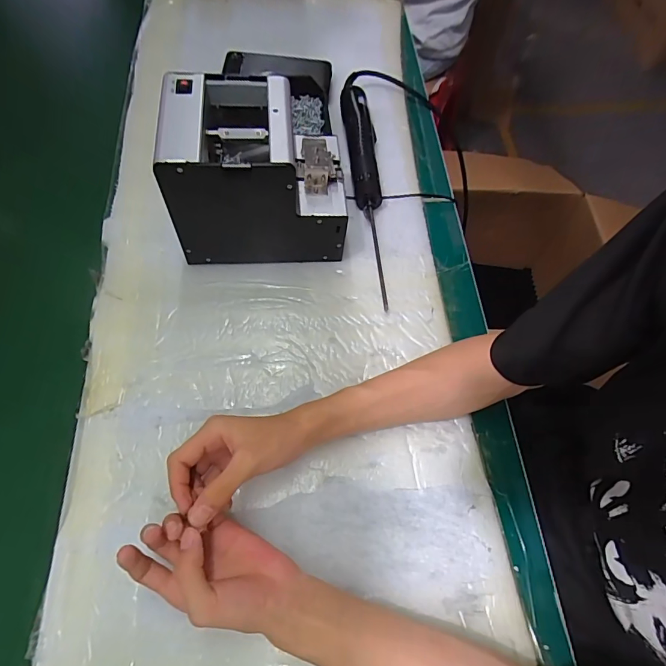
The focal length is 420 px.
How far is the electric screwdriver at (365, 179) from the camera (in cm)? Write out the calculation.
Edges: (350, 76), (388, 311)
True size across the view ≈ 30.4 cm
Size in the image = sqrt((388 - 350)^2 + (311 - 76)^2) = 238 px
Depth = focal length * true size / size in the image = 420 * 30.4 / 238 = 53.6 cm
